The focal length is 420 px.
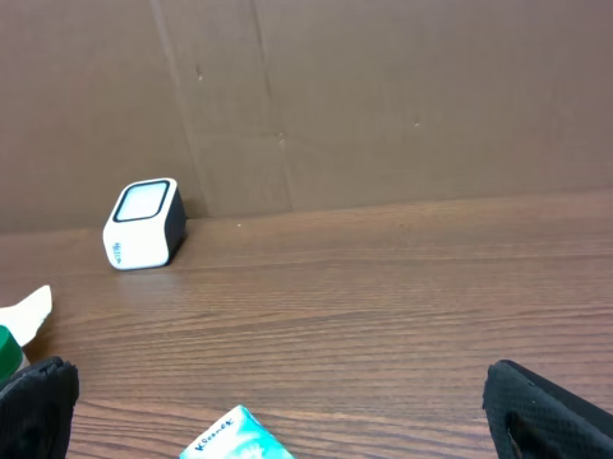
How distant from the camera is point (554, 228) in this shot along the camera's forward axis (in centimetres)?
49.3

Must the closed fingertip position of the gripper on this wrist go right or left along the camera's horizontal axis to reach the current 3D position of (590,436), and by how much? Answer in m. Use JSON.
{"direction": "right", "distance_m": 0.047}

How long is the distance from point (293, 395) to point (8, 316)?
1.209 feet

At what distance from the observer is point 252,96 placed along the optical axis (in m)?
0.59

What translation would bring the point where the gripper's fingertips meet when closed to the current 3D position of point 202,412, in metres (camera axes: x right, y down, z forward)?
(-0.078, 0.111, 0.230)

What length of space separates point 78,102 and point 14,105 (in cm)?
12.9

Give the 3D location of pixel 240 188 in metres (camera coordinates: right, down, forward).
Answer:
(-0.106, -0.067, 0.663)

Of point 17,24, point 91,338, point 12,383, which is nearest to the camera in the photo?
point 12,383

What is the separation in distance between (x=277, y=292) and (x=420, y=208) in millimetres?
256

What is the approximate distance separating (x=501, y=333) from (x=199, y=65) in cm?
50.8

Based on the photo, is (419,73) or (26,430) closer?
(26,430)

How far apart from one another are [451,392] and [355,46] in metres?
0.43

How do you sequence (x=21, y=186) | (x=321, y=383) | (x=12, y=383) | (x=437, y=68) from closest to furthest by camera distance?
(x=12, y=383)
(x=321, y=383)
(x=437, y=68)
(x=21, y=186)

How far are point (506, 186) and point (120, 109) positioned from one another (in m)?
0.59

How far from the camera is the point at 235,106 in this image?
1.979 ft

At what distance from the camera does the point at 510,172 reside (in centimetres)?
57.6

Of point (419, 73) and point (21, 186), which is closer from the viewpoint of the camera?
point (419, 73)

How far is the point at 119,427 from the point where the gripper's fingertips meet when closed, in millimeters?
297

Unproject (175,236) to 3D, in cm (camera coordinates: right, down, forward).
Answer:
(-18.8, 1.0, 58.8)

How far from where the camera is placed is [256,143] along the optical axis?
0.62 meters

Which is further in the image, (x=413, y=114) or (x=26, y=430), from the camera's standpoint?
(x=413, y=114)

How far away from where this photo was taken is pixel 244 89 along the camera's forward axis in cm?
58.9

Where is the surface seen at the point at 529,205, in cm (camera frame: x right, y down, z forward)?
(29.1, -3.1, 55.1)

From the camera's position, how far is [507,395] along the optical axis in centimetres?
8.6

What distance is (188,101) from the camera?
61.2cm

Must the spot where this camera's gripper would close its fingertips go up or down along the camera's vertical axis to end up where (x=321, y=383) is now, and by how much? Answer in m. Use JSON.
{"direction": "down", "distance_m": 0.090}

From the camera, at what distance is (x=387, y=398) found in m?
0.31
